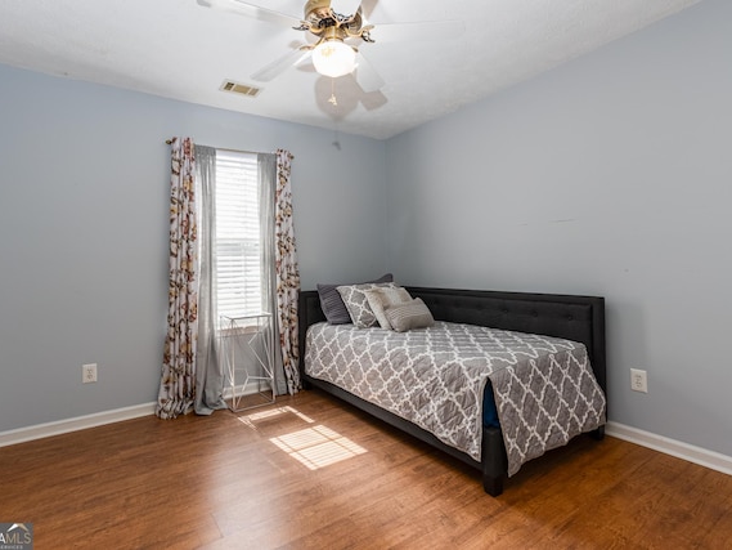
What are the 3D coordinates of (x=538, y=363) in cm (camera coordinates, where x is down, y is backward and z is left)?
(47, -205, -91)

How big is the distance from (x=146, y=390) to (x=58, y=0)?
2.45m

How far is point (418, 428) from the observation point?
2219 millimetres

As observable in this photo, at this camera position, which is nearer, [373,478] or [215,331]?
[373,478]

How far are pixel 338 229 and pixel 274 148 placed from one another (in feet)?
3.17

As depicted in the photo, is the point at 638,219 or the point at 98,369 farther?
the point at 98,369

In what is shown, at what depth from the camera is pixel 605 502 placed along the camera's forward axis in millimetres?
1758

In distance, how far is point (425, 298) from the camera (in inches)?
139

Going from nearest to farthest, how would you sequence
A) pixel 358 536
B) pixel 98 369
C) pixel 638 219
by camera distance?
pixel 358 536 < pixel 638 219 < pixel 98 369

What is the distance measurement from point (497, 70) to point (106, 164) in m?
2.83

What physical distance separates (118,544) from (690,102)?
3427 mm

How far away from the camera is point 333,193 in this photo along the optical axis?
3833 mm

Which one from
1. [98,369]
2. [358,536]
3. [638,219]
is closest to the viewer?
[358,536]

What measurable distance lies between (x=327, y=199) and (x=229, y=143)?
1.01m

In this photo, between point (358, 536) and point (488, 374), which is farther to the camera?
point (488, 374)

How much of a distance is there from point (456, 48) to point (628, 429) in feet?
8.35

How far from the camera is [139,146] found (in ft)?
9.40

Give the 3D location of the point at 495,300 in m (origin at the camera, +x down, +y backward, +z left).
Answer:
(0.19, -2.92, -0.98)

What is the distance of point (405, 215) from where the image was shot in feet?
13.0

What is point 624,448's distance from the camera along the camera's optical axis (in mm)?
2254

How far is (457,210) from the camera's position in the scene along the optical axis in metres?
3.42

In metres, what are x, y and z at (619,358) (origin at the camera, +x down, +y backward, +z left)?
(0.52, -2.39, -1.56)

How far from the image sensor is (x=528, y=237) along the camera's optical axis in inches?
113
